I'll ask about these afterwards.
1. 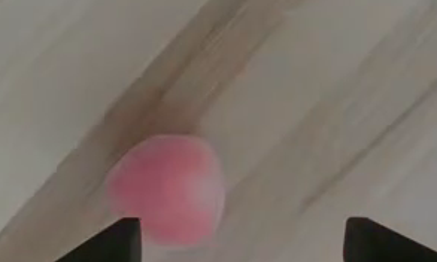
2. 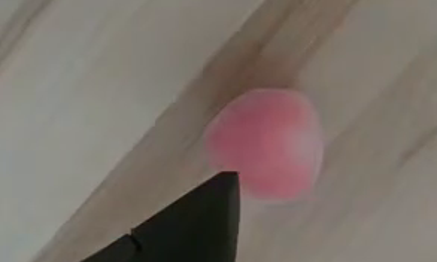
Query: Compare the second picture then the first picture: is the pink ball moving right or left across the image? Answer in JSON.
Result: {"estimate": "left"}
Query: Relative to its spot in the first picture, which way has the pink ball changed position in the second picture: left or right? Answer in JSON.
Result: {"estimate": "right"}
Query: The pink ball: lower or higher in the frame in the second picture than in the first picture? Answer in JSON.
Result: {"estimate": "higher"}
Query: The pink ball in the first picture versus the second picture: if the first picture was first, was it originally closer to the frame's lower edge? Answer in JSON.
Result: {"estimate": "yes"}
